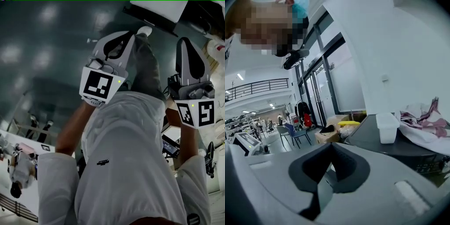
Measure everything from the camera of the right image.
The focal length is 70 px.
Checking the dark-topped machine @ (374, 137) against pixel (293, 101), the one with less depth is the dark-topped machine @ (374, 137).
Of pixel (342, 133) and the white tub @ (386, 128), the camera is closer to the white tub @ (386, 128).
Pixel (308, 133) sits 254 centimeters from the camera.
